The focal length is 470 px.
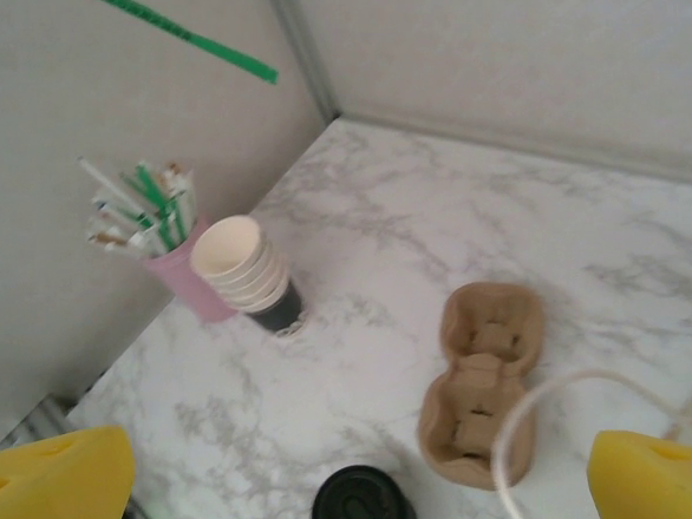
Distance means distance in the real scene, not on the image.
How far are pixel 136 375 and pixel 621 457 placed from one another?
734mm

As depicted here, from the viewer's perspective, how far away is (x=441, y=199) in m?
0.71

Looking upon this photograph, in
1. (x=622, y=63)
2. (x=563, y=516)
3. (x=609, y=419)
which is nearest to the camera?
(x=563, y=516)

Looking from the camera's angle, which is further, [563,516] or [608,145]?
[608,145]

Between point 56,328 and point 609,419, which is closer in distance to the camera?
point 609,419

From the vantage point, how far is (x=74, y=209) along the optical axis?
2.210ft

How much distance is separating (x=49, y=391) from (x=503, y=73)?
84.4 cm

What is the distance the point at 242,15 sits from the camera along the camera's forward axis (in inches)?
30.53

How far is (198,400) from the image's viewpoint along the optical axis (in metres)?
0.64

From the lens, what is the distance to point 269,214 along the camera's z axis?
0.83 m

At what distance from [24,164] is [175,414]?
38.3 centimetres

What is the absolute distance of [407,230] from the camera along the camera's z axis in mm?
697

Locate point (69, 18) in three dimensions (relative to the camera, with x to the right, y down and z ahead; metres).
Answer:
(-0.348, -0.304, 0.598)

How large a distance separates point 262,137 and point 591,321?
64.8cm

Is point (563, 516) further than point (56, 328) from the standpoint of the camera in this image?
No

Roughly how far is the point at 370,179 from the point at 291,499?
1.658 feet

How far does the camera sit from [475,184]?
2.322 ft

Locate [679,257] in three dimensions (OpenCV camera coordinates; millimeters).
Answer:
(391, -2, 530)

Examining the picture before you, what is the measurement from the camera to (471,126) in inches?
30.67

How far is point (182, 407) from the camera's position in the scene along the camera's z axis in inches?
25.13

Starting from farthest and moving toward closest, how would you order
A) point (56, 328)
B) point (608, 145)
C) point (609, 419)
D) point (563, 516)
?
point (56, 328) > point (608, 145) > point (609, 419) > point (563, 516)

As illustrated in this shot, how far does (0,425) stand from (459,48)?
2.889 ft

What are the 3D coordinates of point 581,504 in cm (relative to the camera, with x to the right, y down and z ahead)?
(22.0, 22.9, 41.8)
